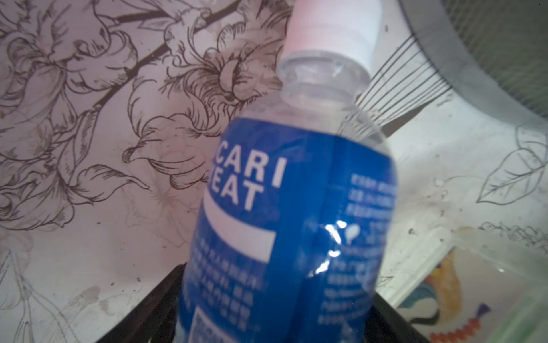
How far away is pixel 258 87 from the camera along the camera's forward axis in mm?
100

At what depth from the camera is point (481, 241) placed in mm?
108

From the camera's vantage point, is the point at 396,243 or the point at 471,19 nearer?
the point at 471,19

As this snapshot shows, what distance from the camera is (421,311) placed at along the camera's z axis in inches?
4.50

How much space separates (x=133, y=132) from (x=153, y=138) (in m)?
0.011

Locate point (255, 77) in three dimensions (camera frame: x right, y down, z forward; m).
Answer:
(-0.005, -0.044, 0.099)

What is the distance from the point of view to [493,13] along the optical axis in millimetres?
70

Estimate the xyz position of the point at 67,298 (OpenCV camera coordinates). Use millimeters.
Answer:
(-112, 70, 109)

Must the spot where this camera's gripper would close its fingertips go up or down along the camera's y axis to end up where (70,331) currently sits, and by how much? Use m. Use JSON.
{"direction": "down", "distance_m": 0.038}

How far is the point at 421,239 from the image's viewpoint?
108 mm

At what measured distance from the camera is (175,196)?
0.105 meters

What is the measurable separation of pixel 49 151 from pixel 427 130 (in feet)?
0.655

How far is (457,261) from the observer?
110 mm

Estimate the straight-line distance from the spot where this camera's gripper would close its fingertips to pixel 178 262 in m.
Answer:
0.051

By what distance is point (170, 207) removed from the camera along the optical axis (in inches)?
4.15

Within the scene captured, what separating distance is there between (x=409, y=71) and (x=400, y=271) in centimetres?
10.3

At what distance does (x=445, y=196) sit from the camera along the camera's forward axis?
105 mm

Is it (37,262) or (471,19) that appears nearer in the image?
(471,19)

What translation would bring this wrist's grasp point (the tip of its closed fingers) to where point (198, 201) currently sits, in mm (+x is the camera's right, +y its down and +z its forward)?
(-36, -34, 10)

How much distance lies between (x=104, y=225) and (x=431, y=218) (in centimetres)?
18.1

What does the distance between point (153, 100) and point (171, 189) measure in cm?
4.4

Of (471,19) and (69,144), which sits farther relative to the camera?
(69,144)

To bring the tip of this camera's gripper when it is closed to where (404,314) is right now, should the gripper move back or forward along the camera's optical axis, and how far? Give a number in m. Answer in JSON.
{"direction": "forward", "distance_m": 0.019}

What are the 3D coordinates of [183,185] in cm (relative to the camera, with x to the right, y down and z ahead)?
(-4.4, 0.9, 10.4)

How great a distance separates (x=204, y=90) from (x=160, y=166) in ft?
0.146
